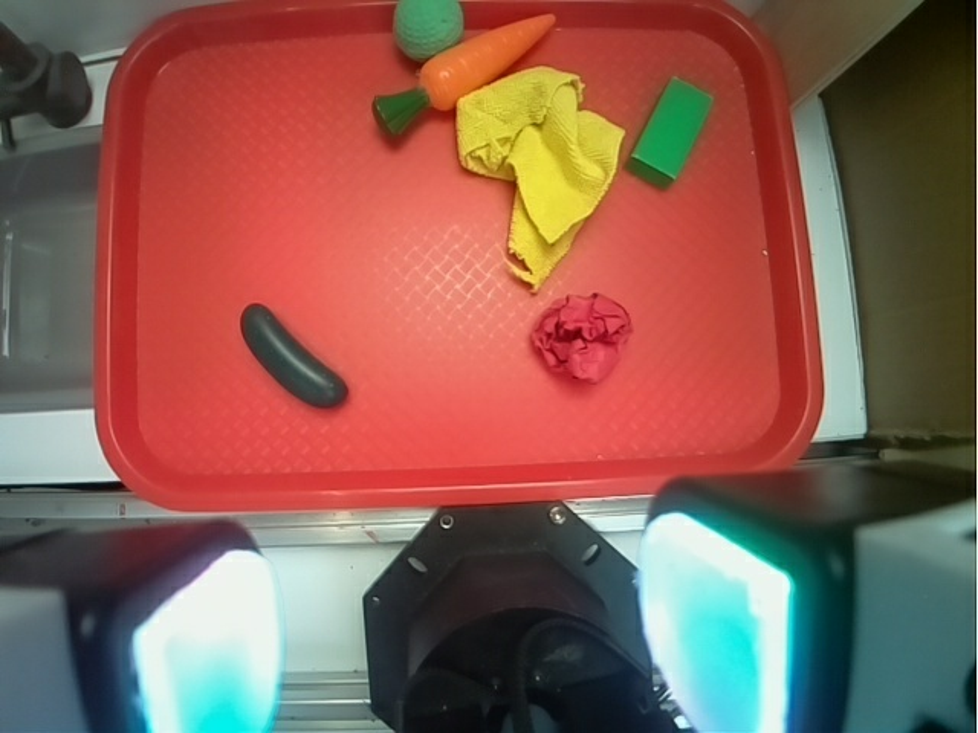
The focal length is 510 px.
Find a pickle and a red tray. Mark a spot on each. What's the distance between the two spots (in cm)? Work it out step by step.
Pickle: pixel (292, 355), depth ≈ 26.2 cm
Red tray: pixel (459, 443), depth ≈ 28.3 cm
Offset across the image ≈ 9.9 cm
Depth offset = 28.3 − 26.2 = 2.1 cm
Total distance = √(offset across the image² + depth offset²) = √(9.9² + 2.1²) = 10.1 cm
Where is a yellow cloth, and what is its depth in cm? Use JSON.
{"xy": [544, 151], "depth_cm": 27.5}
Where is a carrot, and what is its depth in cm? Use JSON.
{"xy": [466, 71], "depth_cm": 27.2}
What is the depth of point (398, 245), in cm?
29.0
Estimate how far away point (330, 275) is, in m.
0.289
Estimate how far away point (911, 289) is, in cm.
25.9
